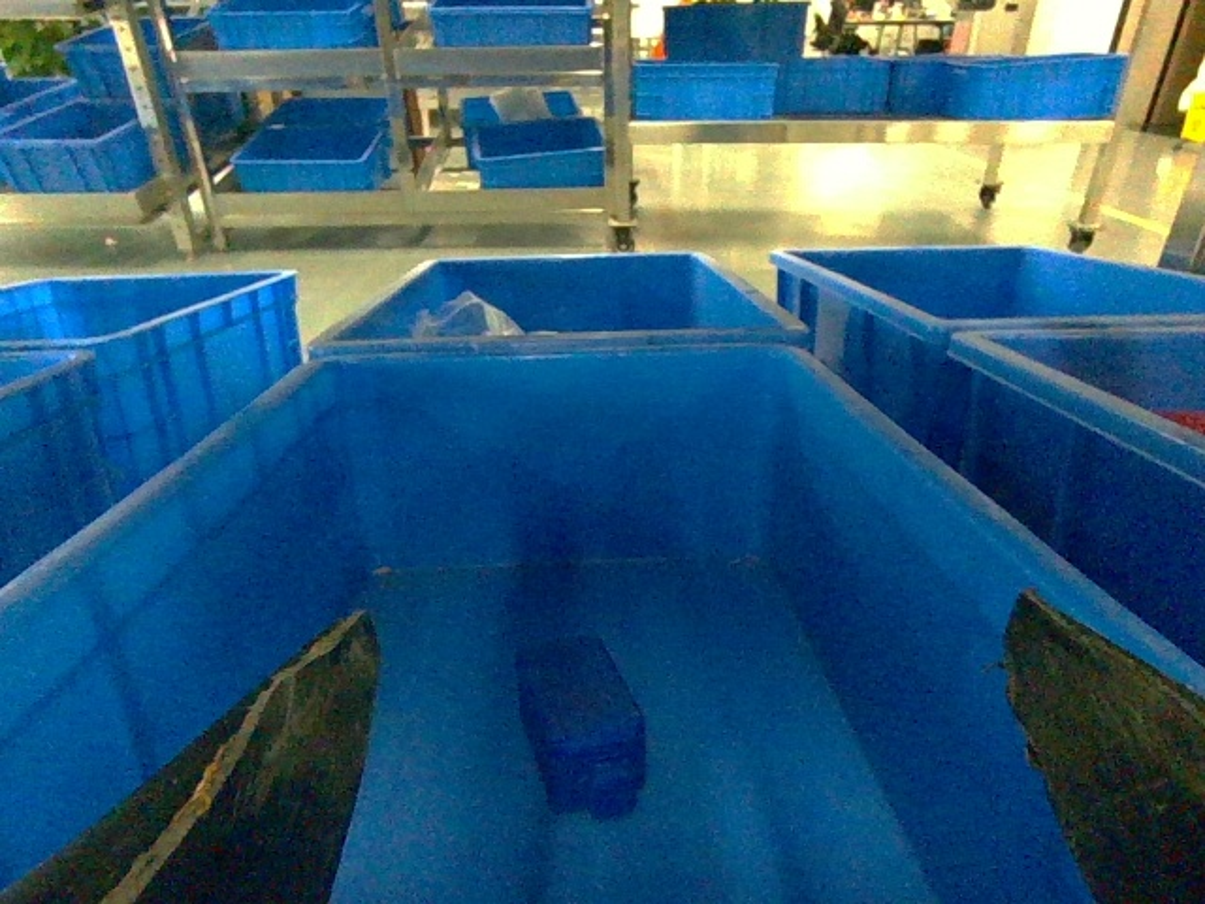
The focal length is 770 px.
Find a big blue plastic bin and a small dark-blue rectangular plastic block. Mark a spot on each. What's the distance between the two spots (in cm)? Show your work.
Big blue plastic bin: at (228, 511), depth ~ 33.9 cm
Small dark-blue rectangular plastic block: at (580, 720), depth ~ 33.6 cm
Gap across the image ~ 18.2 cm
Depth gap = 33.9 - 33.6 = 0.3 cm
Distance = sqrt(gap across the image**2 + depth gap**2) = sqrt(18.2**2 + 0.3**2) = 18.2 cm
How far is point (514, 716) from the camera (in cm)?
40.6
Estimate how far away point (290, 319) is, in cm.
90.4
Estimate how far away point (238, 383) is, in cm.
77.1
